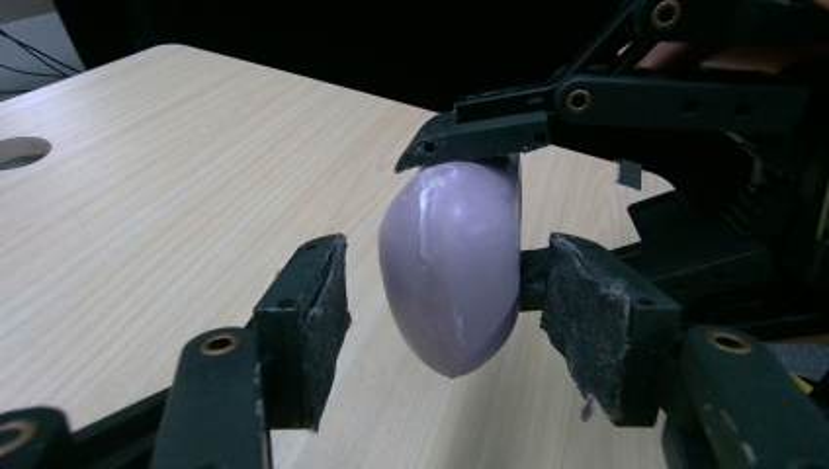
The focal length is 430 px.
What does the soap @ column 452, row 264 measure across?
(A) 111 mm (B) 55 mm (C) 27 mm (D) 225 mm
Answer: C
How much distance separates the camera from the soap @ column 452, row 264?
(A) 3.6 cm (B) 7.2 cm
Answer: B
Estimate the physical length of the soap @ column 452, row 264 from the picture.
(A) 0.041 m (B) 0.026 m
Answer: A
